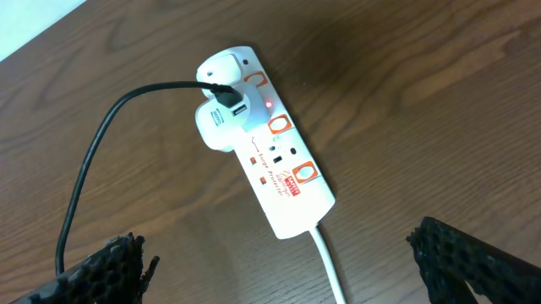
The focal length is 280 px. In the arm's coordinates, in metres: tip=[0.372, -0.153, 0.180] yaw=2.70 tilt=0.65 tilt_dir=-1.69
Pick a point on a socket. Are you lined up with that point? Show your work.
Socket: at (283, 172)
Going straight down, the gripper lands at: (310, 221)
Error right in the picture ≈ -0.025 m
Error up in the picture ≈ 0.045 m
Picture right, in the arm's axes = (cos(yaw), sin(yaw)) = (cos(2.70), sin(2.70)) = (-0.904, 0.427)
Picture up, in the arm's axes = (-sin(yaw), cos(yaw)) = (-0.427, -0.904)
Move = error right × picture right + error up × picture up = -0.025 × (-0.904, 0.427) + 0.045 × (-0.427, -0.904) = (0.003, -0.051) m
Target = tip + move = (0.372, -0.153) + (0.003, -0.051) = (0.375, -0.204) m
Length of the move = √(0.003² + (-0.051)²) = 0.051 m
Lined up (within 0.02 m)? 0.051 ≥ 0.02, so no
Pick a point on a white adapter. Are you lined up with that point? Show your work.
White adapter: at (215, 127)
Going straight down, the gripper lands at: (310, 221)
Error right in the picture ≈ -0.080 m
Error up in the picture ≈ 0.084 m
Picture right, in the arm's axes = (cos(yaw), sin(yaw)) = (cos(2.70), sin(2.70)) = (-0.904, 0.427)
Picture up, in the arm's axes = (-sin(yaw), cos(yaw)) = (-0.427, -0.904)
Move = error right × picture right + error up × picture up = -0.080 × (-0.904, 0.427) + 0.084 × (-0.427, -0.904) = (0.036, -0.110) m
Target = tip + move = (0.372, -0.153) + (0.036, -0.110) = (0.408, -0.263) m
Length of the move = √(0.036² + (-0.110)²) = 0.116 m
Lined up (within 0.02 m)? 0.116 ≥ 0.02, so no
